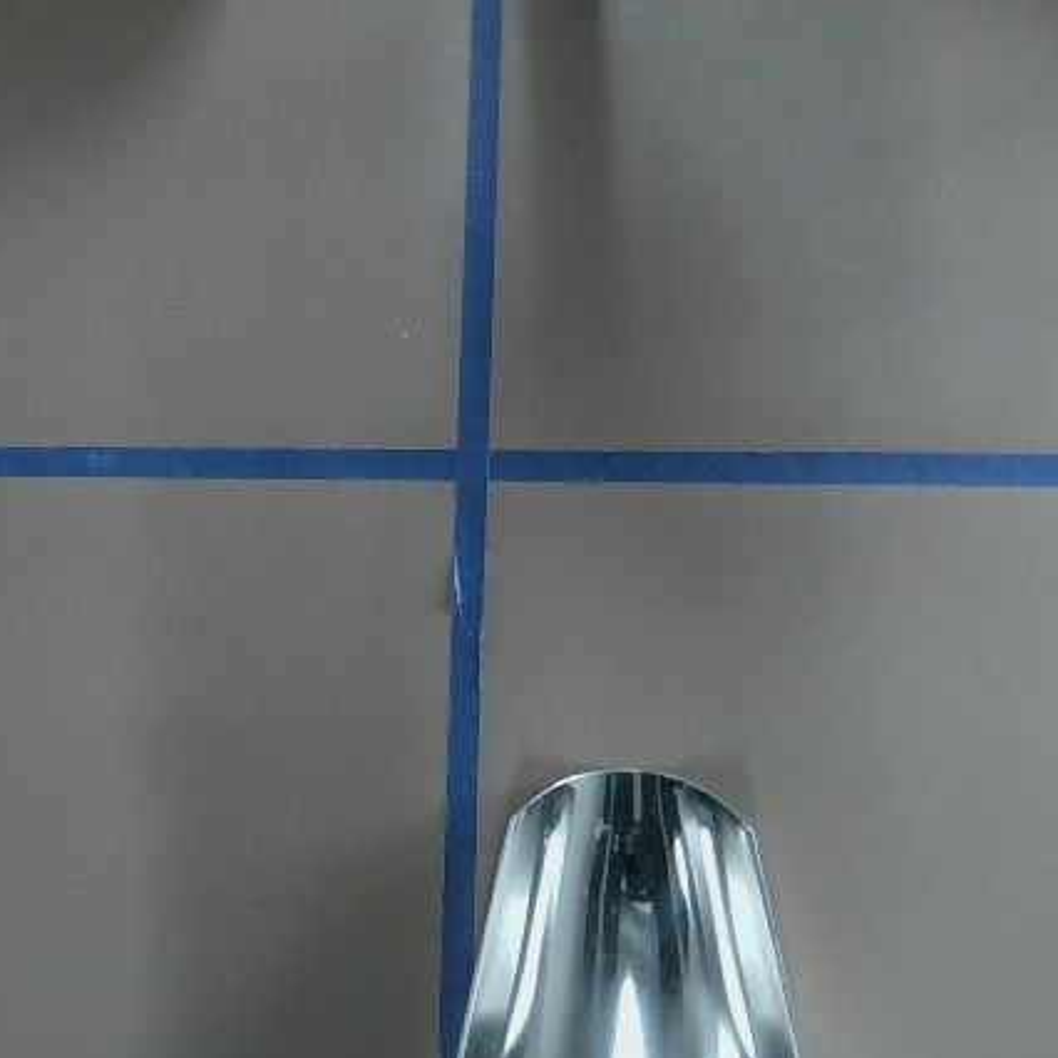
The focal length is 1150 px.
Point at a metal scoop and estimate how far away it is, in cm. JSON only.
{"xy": [629, 1049], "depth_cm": 32.1}
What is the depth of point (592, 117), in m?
0.366
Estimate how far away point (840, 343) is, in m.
0.355
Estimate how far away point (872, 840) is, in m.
0.344
